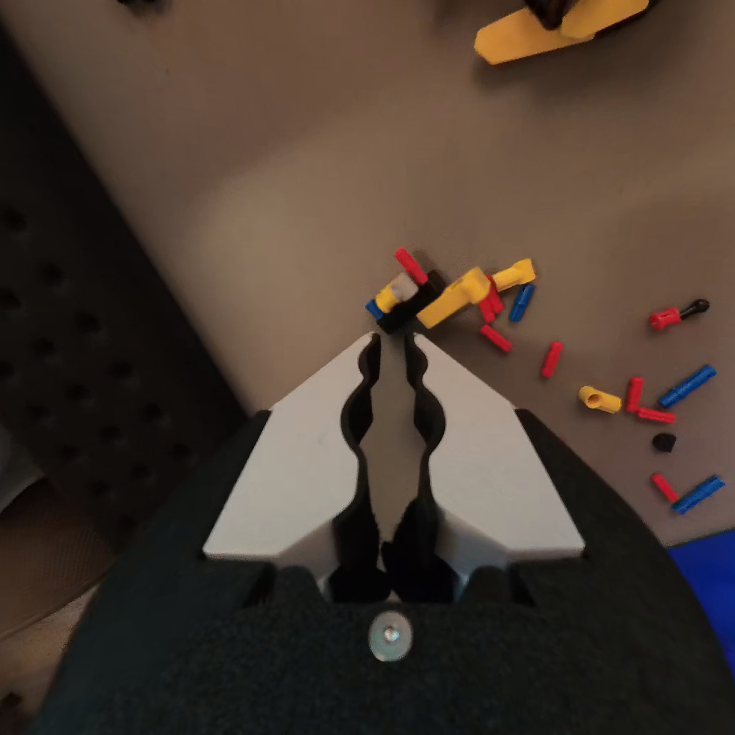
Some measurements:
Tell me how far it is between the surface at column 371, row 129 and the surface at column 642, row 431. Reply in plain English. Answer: The estimated distance from the surface at column 642, row 431 to the surface at column 371, row 129 is 172 millimeters.
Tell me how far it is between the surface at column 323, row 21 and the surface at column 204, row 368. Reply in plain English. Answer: The estimated distance from the surface at column 204, row 368 to the surface at column 323, row 21 is 140 millimeters.
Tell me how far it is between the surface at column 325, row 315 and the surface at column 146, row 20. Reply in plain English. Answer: The estimated distance from the surface at column 146, row 20 to the surface at column 325, row 315 is 120 millimeters.
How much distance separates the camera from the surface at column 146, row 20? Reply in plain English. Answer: The surface at column 146, row 20 appears at a camera distance of 145 millimeters.
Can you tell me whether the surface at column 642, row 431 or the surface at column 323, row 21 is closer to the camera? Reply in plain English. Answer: Between the surface at column 642, row 431 and the surface at column 323, row 21, the one more in the foreground is the surface at column 323, row 21.
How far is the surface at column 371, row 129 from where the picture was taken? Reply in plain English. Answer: As far as I can tell, the surface at column 371, row 129 is 144 millimeters from the camera.
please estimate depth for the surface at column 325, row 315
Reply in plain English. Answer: Along the camera's viewing axis, the surface at column 325, row 315 is 167 millimeters out.
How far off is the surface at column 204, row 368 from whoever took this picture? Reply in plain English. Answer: Relative to the camera, the surface at column 204, row 368 sits at a depth of 176 millimeters.
